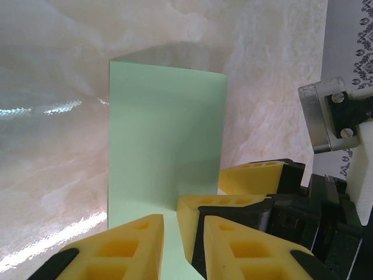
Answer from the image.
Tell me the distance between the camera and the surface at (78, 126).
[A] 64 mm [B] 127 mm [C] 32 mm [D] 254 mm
B
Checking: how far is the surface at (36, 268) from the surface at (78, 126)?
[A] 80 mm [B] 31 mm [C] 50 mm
A
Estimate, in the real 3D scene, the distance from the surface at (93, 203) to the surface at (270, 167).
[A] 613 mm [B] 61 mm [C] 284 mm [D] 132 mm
D
